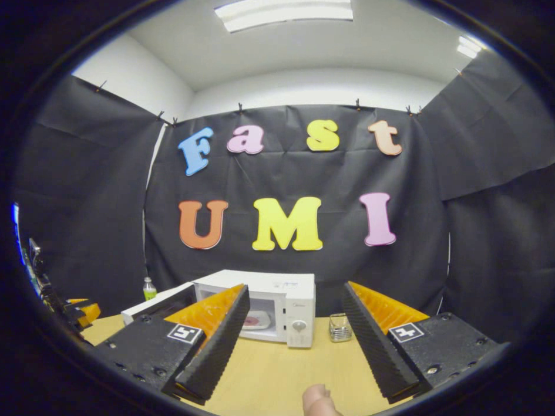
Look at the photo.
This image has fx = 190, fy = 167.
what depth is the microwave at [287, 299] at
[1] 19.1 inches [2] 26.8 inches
1
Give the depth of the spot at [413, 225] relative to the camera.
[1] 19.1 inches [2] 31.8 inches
2
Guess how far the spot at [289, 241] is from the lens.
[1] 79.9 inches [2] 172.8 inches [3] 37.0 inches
3
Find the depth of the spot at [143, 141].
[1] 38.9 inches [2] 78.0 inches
1
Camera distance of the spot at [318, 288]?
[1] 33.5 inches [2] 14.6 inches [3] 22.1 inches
1
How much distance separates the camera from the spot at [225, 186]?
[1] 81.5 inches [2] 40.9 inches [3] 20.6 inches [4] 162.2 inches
2
